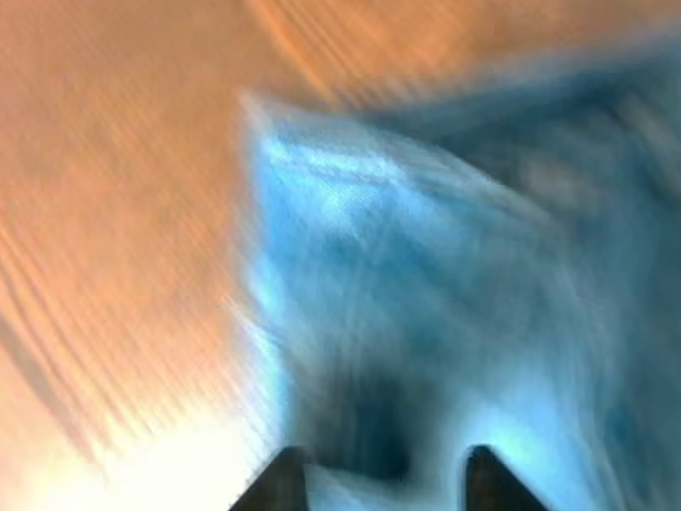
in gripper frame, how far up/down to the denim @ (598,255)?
down by 39 millimeters

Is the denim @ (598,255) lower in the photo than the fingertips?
no

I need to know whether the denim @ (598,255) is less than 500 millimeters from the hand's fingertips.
yes

